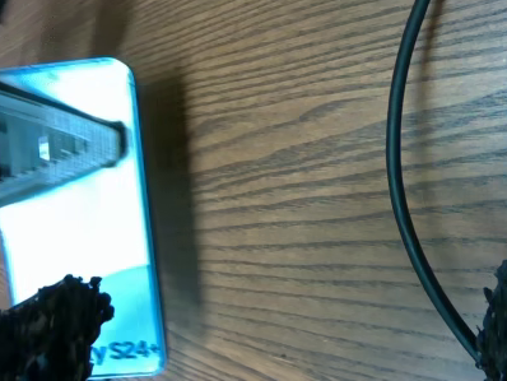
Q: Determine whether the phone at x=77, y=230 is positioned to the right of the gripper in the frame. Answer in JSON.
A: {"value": false}
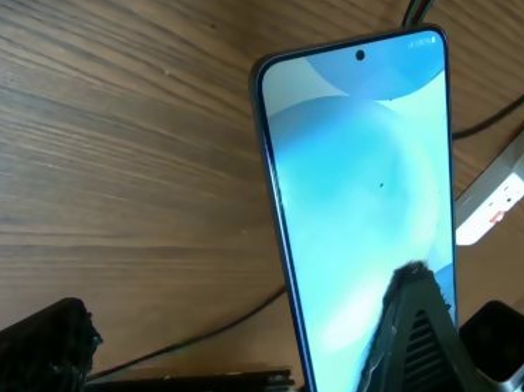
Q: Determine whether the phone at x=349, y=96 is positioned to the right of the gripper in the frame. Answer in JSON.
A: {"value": true}
